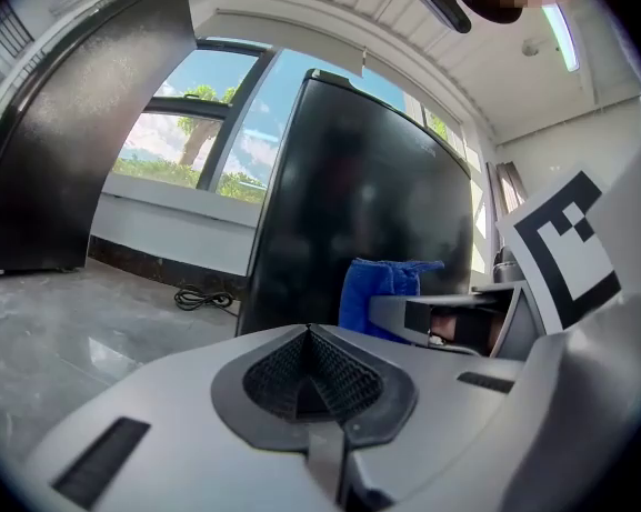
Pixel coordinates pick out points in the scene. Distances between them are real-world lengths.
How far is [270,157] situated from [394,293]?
3.705 ft

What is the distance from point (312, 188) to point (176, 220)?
2.160 feet

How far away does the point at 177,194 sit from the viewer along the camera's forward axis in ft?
1.634

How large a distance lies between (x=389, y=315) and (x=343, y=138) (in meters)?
0.200

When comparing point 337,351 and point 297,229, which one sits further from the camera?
point 297,229

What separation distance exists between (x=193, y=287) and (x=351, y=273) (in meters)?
0.522

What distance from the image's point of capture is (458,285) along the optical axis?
0.283 meters

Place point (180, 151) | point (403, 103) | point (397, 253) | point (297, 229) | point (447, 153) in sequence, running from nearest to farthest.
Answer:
point (297, 229)
point (397, 253)
point (447, 153)
point (180, 151)
point (403, 103)

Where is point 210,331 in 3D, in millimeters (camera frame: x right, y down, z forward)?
(-259, 186, 339)

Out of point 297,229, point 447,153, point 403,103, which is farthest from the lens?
point 403,103

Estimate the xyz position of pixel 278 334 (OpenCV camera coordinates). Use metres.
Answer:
(-0.025, 0.048, 0.094)

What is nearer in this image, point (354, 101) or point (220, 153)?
point (354, 101)

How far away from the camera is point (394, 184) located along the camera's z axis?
20.5 centimetres

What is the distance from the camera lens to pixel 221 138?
76.0 cm

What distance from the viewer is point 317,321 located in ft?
0.576

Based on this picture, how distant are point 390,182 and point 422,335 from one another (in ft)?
0.598

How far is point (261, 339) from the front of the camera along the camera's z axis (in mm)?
87

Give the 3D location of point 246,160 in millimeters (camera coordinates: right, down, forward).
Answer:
(-467, -605, 904)

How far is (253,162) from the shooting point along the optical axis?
3.033ft

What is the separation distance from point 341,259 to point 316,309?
60 mm

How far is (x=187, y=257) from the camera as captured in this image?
0.540 metres

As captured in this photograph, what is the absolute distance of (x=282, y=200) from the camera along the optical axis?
159mm

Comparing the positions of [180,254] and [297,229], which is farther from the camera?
[180,254]
